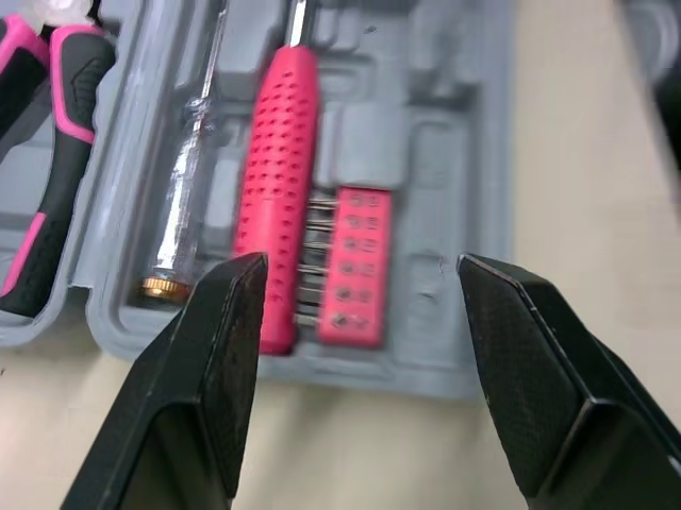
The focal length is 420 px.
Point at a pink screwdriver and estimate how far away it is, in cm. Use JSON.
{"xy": [278, 172], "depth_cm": 12.6}
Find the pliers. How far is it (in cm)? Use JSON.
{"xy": [48, 39], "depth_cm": 14.4}
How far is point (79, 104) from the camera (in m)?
0.134
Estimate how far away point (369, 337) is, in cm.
11.7
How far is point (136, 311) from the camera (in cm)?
11.5
